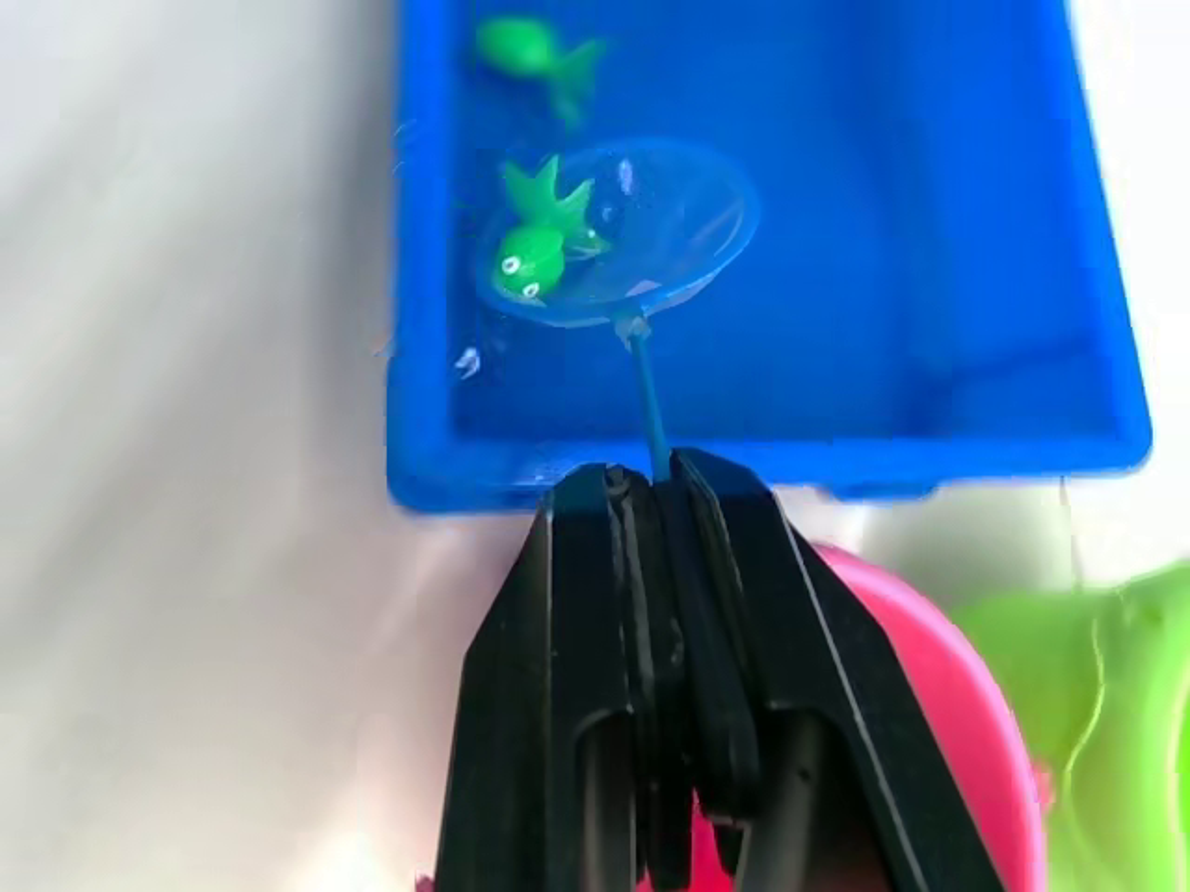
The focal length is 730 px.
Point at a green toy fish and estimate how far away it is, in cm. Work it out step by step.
Location: (514, 45)
Edges: (476, 45), (592, 86)
Size in pixels = √((592 − 476)² + (86 − 45)²) = 123 px
Physical size ≈ 3.9 cm
Depth = focal length × physical size ÷ size in pixels = 730 × 3.9 ÷ 123 = 23.1 cm
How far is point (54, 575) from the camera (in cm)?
19.3
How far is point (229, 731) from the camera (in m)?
0.197
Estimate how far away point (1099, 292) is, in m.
0.203
